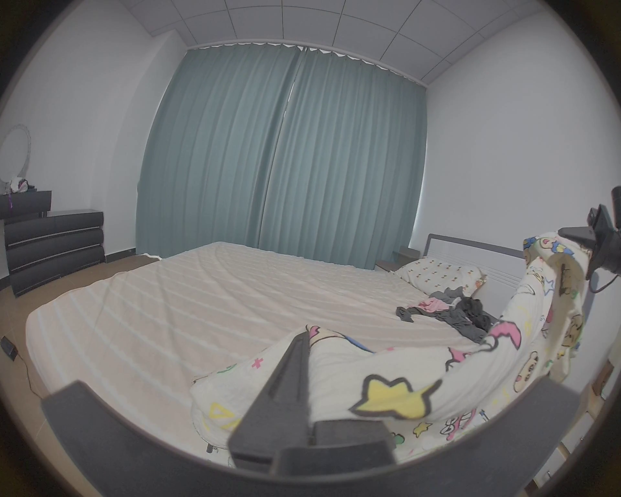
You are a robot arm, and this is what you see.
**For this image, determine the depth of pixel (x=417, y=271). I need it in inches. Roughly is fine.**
48 in

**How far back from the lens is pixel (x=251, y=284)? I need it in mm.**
736 mm

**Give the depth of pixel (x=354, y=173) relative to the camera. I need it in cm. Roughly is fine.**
162 cm

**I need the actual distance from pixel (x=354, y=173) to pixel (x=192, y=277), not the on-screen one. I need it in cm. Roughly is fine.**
165 cm

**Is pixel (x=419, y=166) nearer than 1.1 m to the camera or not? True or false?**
False

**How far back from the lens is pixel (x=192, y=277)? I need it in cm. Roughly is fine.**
65 cm

